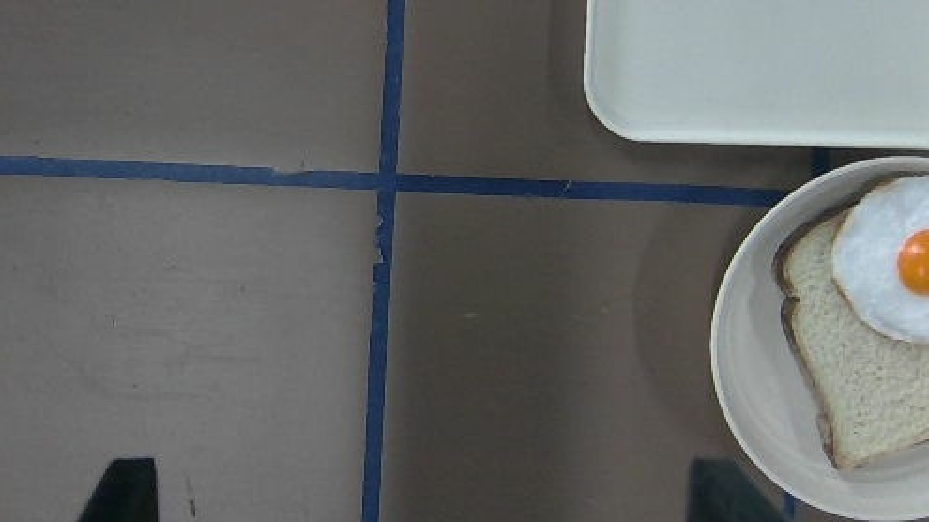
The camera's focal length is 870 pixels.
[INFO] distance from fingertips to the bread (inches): 16.6
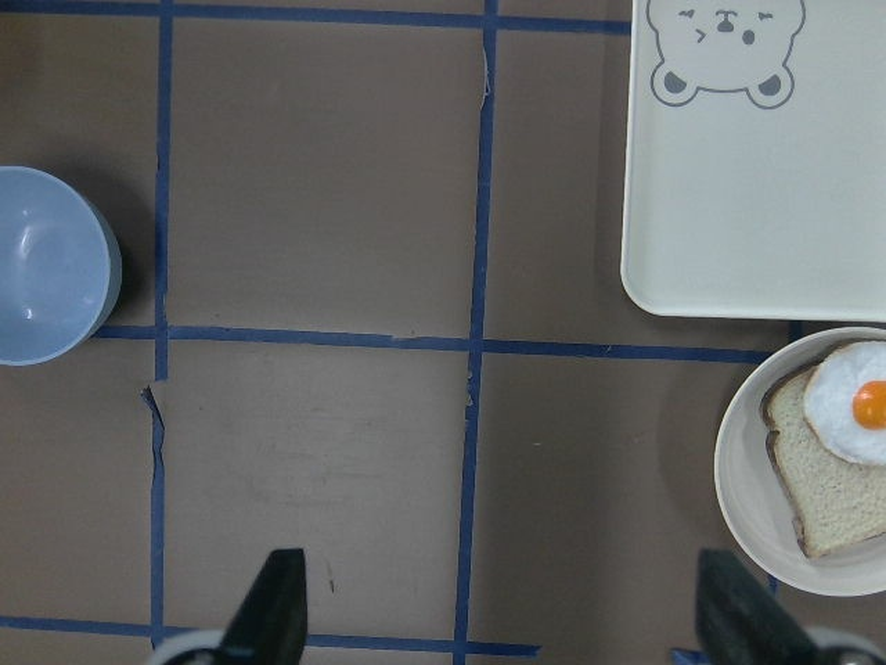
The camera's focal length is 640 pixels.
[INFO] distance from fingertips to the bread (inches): 16.7
